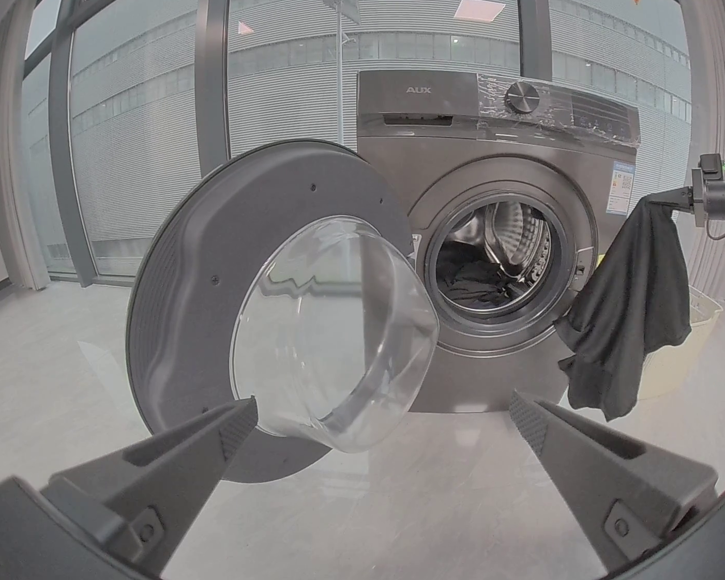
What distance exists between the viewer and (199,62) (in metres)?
0.85

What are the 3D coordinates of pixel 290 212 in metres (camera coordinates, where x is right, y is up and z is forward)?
(-0.068, 0.072, 0.243)

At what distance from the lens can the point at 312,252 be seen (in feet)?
0.92

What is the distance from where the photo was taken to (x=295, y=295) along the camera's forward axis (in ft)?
0.90

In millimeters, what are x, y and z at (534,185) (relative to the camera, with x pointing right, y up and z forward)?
(330, 196, 432)

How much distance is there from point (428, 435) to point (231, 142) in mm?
1471

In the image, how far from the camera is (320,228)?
28.0 centimetres

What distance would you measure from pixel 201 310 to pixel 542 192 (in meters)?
0.57

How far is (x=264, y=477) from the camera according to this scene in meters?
0.29

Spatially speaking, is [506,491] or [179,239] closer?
[179,239]

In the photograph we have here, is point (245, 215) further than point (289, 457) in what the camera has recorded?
No

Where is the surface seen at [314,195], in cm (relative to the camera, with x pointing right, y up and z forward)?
(-4.9, 9.4, 25.8)

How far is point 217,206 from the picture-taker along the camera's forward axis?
0.19 meters

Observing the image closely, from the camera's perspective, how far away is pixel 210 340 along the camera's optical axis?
209mm

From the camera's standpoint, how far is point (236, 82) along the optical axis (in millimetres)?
1011

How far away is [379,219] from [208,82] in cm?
126.1

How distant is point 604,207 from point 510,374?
0.46 m

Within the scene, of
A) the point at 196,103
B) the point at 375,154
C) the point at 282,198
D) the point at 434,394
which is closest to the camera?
the point at 282,198

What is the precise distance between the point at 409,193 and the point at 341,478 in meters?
0.66

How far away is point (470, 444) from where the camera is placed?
2.091 feet

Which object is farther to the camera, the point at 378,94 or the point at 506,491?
the point at 506,491

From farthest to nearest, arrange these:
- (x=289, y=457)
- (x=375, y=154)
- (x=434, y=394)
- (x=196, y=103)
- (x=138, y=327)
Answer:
(x=196, y=103), (x=434, y=394), (x=375, y=154), (x=289, y=457), (x=138, y=327)

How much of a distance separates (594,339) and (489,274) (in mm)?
355
